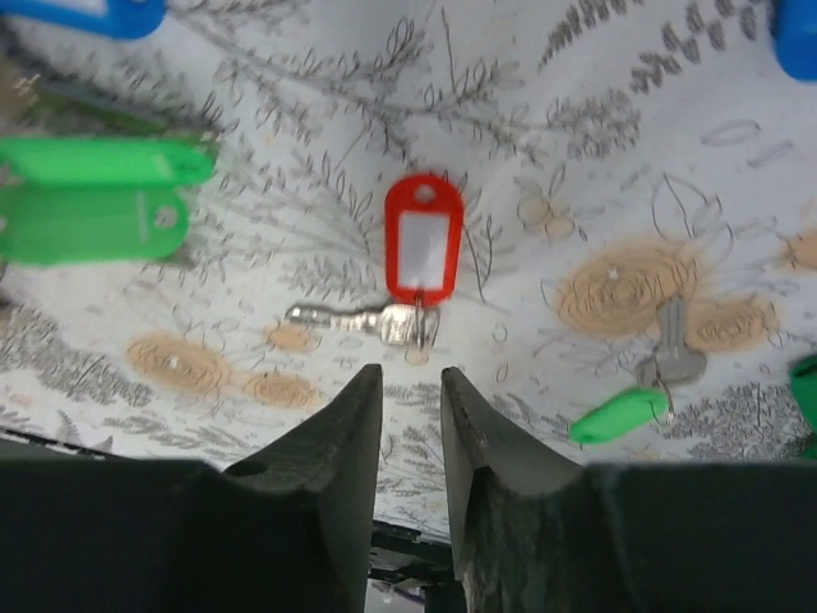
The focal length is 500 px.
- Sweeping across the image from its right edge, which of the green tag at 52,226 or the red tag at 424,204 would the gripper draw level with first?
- The red tag
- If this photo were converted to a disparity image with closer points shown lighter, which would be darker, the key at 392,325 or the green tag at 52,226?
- The key
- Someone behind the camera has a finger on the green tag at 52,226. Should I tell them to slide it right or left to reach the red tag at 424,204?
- Right
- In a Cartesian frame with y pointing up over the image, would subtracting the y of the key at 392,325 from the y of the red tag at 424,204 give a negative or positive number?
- Positive
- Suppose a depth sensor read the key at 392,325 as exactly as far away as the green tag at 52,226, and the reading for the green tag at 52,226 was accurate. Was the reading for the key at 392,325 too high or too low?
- Too low
